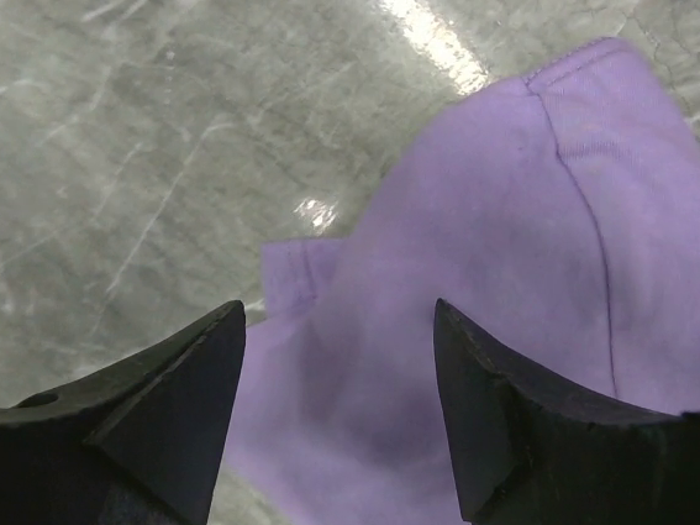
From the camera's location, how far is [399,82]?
0.558 ft

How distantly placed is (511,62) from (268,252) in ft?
0.375

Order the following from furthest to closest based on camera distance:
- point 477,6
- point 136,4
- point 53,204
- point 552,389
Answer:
point 53,204
point 136,4
point 477,6
point 552,389

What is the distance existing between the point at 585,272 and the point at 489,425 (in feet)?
0.244

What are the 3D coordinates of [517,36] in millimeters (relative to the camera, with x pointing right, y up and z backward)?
(56, 75, -158)

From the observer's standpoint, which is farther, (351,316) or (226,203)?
(226,203)

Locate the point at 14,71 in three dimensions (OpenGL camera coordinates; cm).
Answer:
(-14.1, 8.0, -20.1)

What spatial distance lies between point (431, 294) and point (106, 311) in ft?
0.510

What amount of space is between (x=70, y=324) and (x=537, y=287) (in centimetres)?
20.8

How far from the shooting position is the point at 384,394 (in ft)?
0.534

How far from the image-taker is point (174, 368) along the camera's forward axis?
0.305 ft

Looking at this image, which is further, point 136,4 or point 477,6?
point 136,4

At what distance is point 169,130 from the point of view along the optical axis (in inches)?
7.61

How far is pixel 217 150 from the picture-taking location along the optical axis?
7.53 inches

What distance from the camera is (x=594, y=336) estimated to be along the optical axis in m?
0.144

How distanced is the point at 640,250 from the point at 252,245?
0.450 ft

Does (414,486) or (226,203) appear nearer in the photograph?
(414,486)

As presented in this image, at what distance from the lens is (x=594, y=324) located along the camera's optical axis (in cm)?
14.3

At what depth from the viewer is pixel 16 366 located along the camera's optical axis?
24.4cm

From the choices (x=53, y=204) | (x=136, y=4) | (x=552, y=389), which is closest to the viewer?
(x=552, y=389)

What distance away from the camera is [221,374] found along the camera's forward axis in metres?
0.122

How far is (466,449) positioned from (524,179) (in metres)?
0.077

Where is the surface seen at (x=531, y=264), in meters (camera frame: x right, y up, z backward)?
(0.053, -0.001, -0.142)
